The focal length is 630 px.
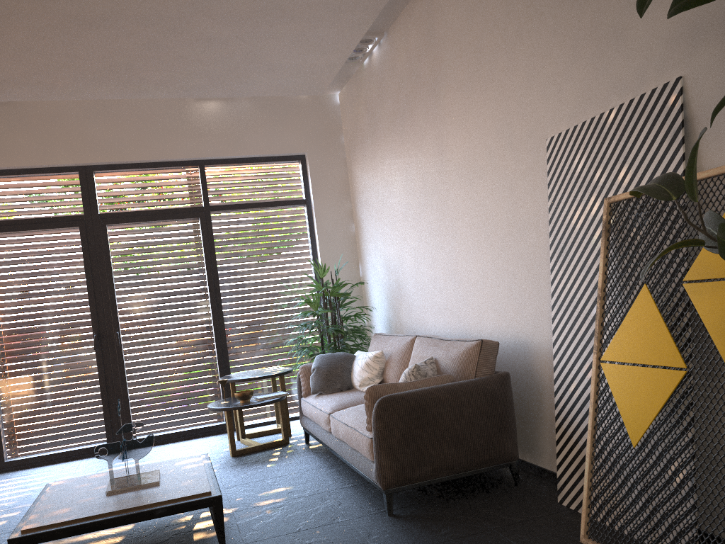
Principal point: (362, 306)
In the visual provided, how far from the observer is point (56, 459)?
6.19 m

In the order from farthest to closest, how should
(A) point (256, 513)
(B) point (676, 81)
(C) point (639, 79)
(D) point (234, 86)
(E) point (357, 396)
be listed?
1. (D) point (234, 86)
2. (E) point (357, 396)
3. (A) point (256, 513)
4. (C) point (639, 79)
5. (B) point (676, 81)

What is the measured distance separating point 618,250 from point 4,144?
571 cm

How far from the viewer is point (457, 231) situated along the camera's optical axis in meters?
4.69

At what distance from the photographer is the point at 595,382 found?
2961mm

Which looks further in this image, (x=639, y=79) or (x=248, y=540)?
(x=248, y=540)

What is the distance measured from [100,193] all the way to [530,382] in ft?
15.6

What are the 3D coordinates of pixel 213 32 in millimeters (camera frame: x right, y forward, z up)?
(-1146, 4819, 2107)

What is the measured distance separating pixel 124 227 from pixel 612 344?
17.0ft

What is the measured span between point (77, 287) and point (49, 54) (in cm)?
235

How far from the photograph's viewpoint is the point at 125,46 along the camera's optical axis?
4.88 m

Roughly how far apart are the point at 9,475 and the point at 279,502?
330 centimetres

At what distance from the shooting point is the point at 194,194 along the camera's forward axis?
670cm

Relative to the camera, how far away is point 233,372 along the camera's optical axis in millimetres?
6795

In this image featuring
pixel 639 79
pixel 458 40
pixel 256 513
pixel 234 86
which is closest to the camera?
pixel 639 79

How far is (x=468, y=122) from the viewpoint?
14.2 feet

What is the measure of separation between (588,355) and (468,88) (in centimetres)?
209

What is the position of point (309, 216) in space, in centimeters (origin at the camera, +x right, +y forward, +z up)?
(-59, 701, 101)

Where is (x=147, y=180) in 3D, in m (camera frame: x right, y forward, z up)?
(-2.25, 6.56, 1.32)

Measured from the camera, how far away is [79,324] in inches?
250

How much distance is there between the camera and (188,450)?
19.8ft

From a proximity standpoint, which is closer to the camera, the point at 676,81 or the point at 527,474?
the point at 676,81

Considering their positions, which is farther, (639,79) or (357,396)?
(357,396)
